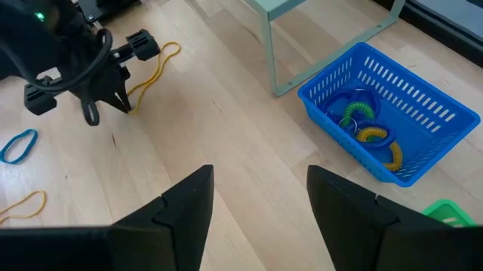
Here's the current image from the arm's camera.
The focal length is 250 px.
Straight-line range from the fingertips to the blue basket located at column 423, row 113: 280 millimetres.
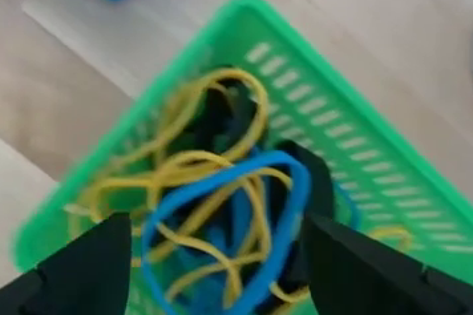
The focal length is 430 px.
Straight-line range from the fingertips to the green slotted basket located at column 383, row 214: 109 millimetres.
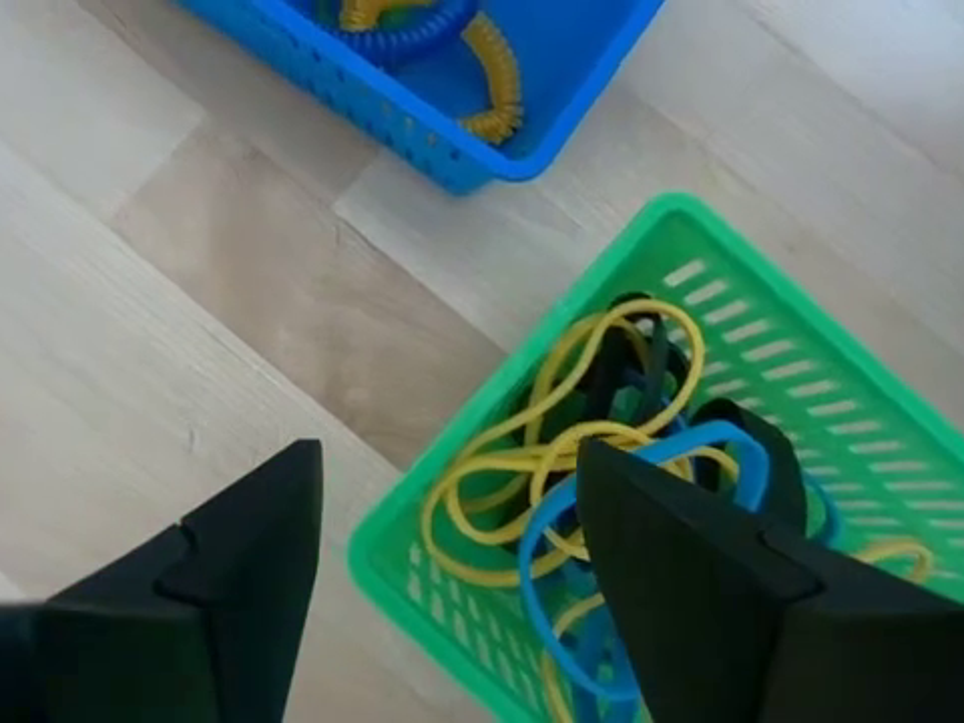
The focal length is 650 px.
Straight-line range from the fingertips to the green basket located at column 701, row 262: 87 millimetres.
